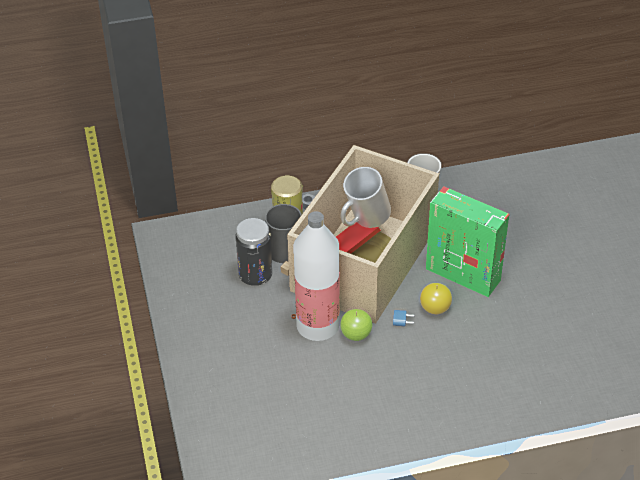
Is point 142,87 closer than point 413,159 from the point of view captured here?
No

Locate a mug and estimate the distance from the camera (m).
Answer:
(281, 229), 2.736 m

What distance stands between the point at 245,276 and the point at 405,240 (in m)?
0.345

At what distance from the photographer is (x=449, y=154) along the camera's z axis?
14.353ft

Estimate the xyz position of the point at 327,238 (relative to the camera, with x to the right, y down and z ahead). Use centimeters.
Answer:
(1.4, -0.3, 248.6)

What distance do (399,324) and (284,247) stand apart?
11.87 inches

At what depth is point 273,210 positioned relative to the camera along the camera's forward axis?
278.8 cm

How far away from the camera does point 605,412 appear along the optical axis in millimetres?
2525

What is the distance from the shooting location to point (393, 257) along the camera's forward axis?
2.644 metres

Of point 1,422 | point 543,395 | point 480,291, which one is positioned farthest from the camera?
point 1,422

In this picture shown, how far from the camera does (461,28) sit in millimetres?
4854

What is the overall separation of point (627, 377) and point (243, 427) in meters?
0.761

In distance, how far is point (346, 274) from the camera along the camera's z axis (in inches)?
103.36

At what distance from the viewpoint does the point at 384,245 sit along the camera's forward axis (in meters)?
2.823

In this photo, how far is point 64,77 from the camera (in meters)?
4.681

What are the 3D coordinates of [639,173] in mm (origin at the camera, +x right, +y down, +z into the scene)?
(729, -152, 2989)

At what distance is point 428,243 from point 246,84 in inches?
80.66

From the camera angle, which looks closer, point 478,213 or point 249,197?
point 478,213
